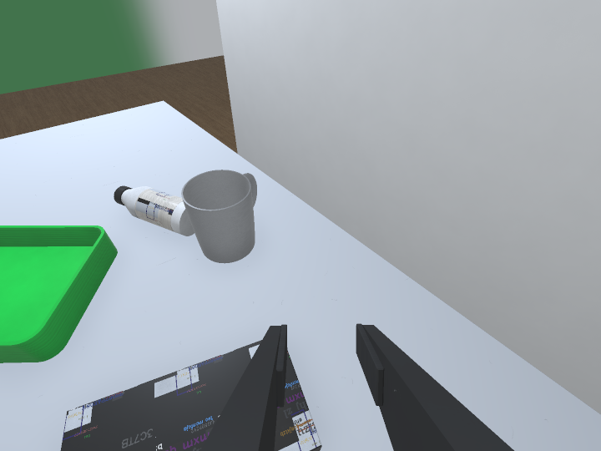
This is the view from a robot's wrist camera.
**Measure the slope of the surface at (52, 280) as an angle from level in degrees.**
0°

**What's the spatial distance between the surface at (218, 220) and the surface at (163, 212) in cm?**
12 cm

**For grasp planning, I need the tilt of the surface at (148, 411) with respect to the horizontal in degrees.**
0°

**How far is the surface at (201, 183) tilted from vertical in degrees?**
0°

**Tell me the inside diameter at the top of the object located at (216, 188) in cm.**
8 cm

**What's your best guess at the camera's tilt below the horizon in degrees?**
44°

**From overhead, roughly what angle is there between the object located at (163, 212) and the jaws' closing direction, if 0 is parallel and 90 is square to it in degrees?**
24°

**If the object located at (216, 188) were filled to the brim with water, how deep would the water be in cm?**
9 cm

